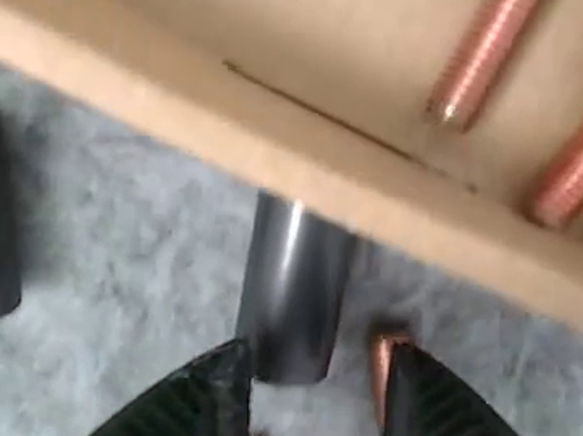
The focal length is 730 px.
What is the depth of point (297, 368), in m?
0.135
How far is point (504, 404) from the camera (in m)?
0.155
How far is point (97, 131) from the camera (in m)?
0.137
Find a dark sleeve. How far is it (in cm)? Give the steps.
Location: (297, 289)
Endpoints: (242, 283), (342, 300)
Apparent span = sqrt((342 - 242)^2 + (300 - 283)^2) = 101 px
True span: about 1.9 cm
Distance from the camera = focal length * true span / apparent span = 730 * 1.9 / 101 = 13.7 cm
